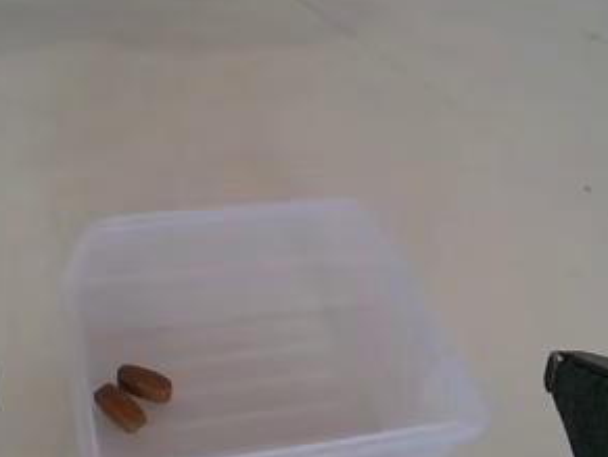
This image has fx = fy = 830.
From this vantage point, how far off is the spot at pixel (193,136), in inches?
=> 15.3 in
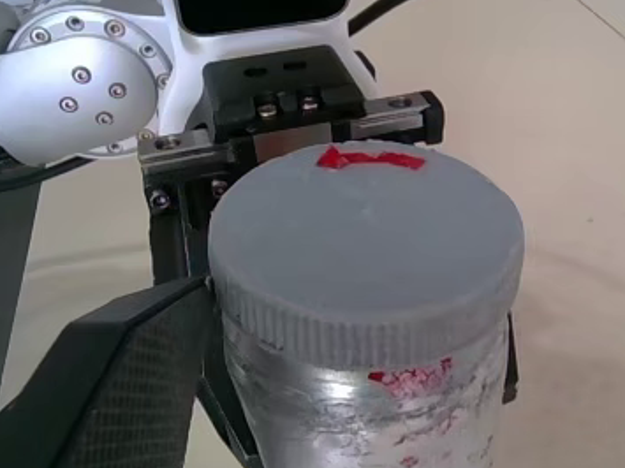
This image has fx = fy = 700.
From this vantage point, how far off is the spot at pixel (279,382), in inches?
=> 3.9 in
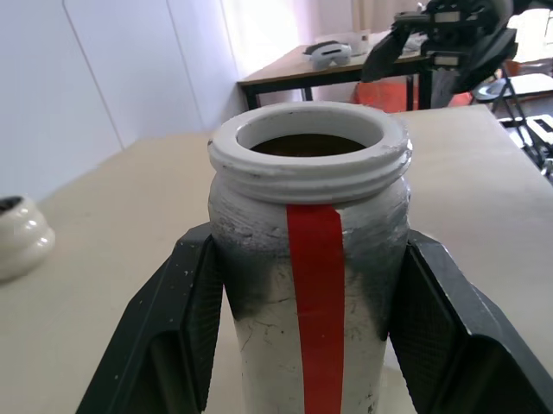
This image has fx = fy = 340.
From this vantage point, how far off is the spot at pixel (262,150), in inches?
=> 3.3 in
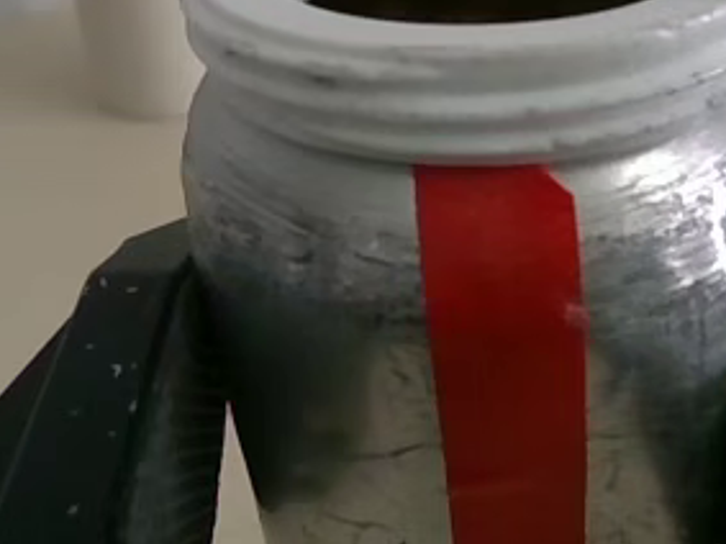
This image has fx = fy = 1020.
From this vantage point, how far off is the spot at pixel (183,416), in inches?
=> 2.9 in
